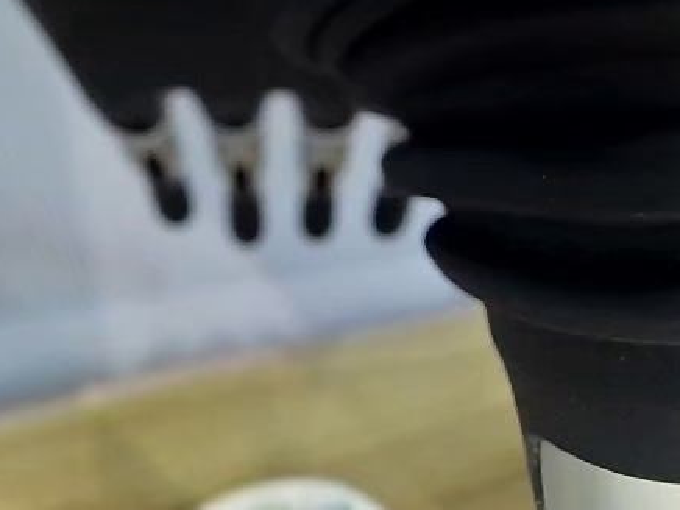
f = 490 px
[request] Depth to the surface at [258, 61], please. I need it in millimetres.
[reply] around 89 millimetres
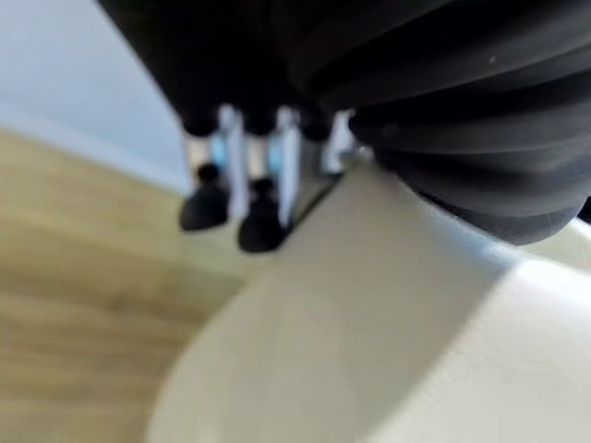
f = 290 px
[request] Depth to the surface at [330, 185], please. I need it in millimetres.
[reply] around 90 millimetres
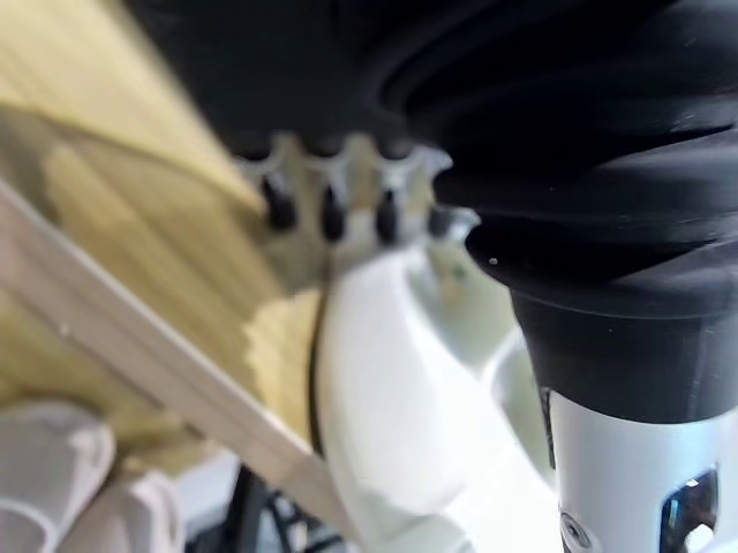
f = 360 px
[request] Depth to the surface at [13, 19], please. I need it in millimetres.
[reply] around 89 millimetres
